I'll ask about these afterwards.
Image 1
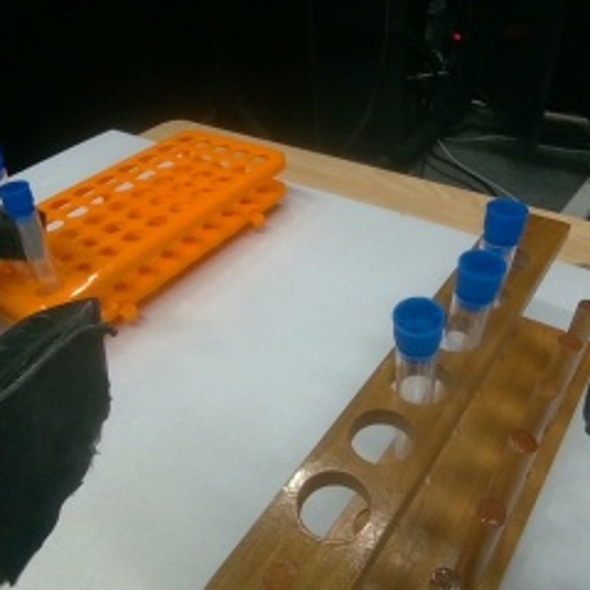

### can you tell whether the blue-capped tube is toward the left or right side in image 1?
right

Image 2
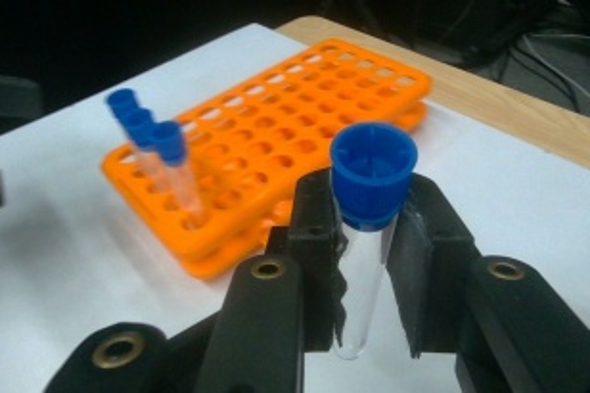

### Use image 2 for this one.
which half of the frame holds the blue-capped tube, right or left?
left

